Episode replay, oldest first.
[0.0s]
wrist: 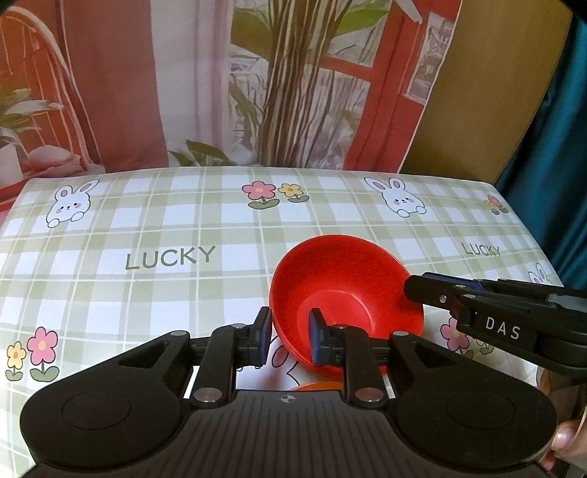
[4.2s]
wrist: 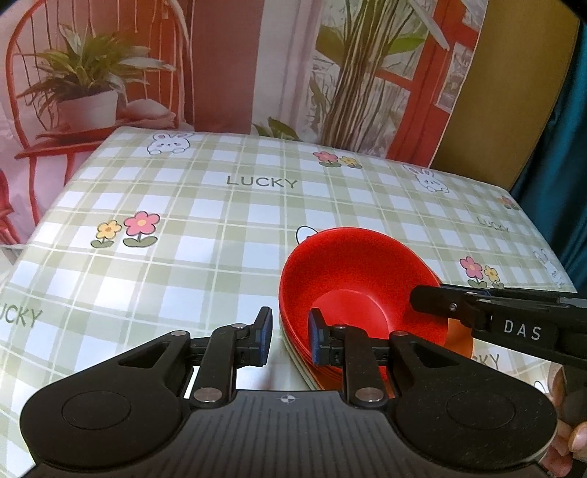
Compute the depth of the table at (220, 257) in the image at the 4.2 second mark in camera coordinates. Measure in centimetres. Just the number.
24.3
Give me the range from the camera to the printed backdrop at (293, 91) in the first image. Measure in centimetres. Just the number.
30.3
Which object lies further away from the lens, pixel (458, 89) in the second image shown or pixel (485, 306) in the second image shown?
pixel (458, 89) in the second image shown
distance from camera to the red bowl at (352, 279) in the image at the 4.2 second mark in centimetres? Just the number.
21.9
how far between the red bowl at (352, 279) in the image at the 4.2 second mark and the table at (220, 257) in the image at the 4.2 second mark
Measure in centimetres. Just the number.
11.8
